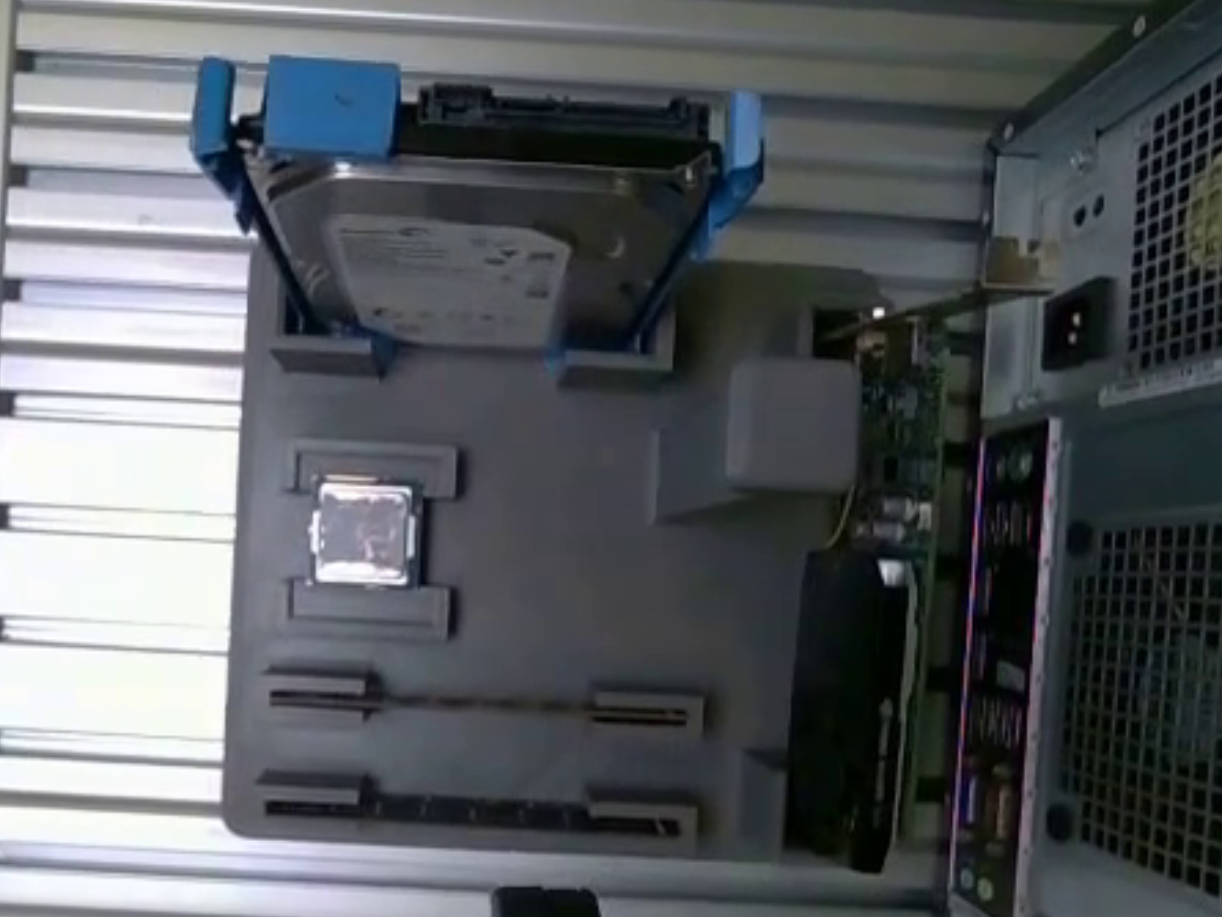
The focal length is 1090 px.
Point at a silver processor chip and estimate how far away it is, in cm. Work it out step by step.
Location: (366, 520)
Edge pixels: (311, 532), (418, 532)
Apparent size = 418 - 311 = 107 px
Physical size ~ 3.5 cm
Depth = focal length * physical size / apparent size = 1090 * 3.5 / 107 = 35.7 cm
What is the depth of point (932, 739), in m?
0.38
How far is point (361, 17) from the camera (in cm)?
37.6
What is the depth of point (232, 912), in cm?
38.1
